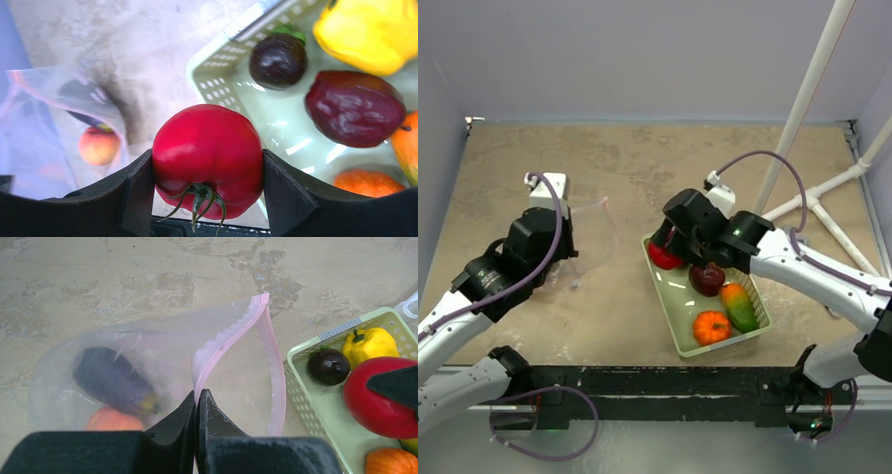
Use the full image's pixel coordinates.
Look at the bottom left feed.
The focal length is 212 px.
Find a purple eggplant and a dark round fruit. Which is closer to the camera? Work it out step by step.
Purple eggplant: pixel (111, 380), depth ≈ 29.4 cm
Dark round fruit: pixel (328, 366), depth ≈ 33.5 cm
Comparison: 29.4 < 33.5
Answer: purple eggplant
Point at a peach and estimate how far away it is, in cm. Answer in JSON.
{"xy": [111, 421], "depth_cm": 27.5}
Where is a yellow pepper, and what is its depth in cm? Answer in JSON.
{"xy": [370, 343], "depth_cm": 33.8}
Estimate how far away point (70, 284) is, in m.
0.409
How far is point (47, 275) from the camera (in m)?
0.411
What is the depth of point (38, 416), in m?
0.343
